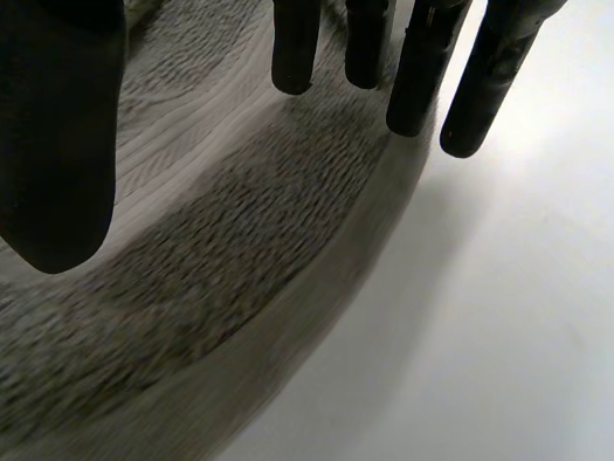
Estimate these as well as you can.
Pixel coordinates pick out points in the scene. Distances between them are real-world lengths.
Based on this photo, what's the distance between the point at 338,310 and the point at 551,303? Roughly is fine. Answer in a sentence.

A string stretched from the point at 338,310 to the point at 551,303 would measure 3 in.

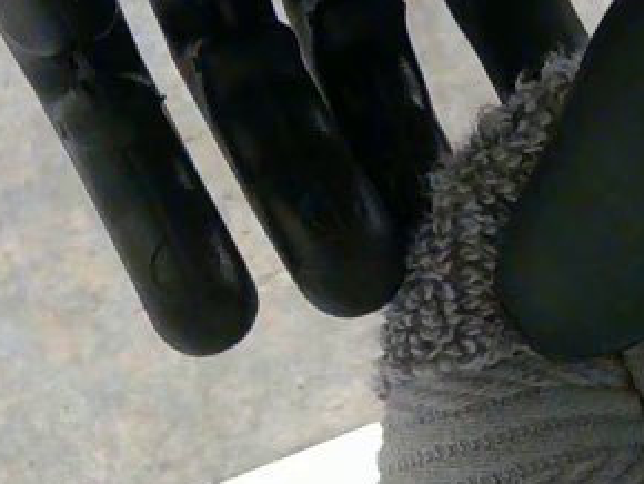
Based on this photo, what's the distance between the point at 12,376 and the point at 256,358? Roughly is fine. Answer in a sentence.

A string stretched from the point at 12,376 to the point at 256,358 would measure 7 in.

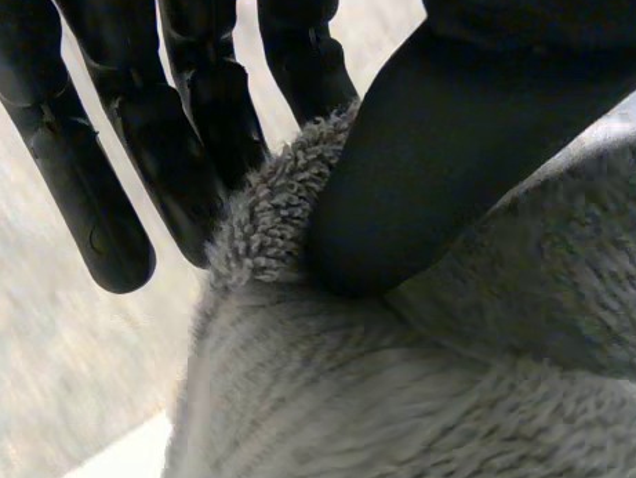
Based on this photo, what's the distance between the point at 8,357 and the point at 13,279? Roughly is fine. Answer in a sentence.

A string stretched from the point at 8,357 to the point at 13,279 would measure 3 in.

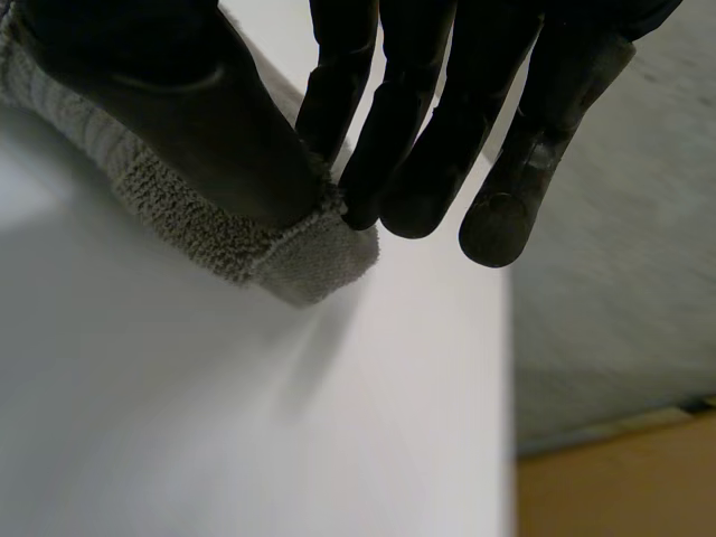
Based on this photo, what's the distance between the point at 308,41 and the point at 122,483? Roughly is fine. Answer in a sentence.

A string stretched from the point at 308,41 to the point at 122,483 would measure 13 in.

